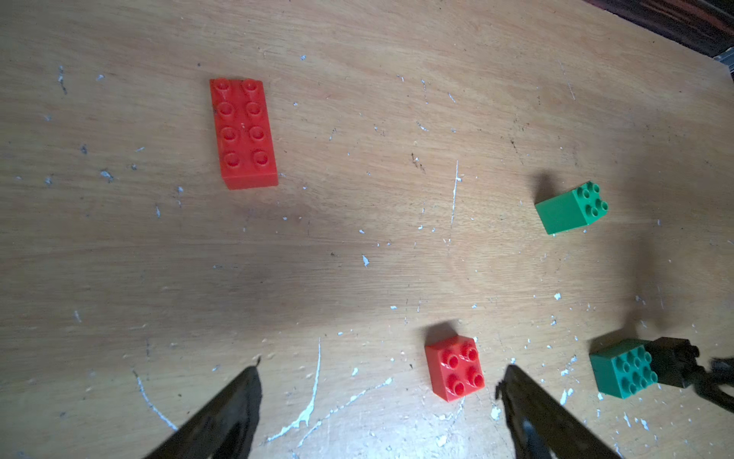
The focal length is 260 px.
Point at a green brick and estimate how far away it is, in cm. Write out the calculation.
Position in the image: (574, 209)
Endpoints: (565, 193), (580, 226)
Size in pixels = √((580 - 565)² + (226 - 193)²) = 36 px
Physical size ≈ 3.1 cm
Distance = focal length · physical size / size in pixels = 260 · 3.1 / 36 = 22.4 cm
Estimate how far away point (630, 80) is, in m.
0.379
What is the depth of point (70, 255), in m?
0.141
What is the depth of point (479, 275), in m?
0.224
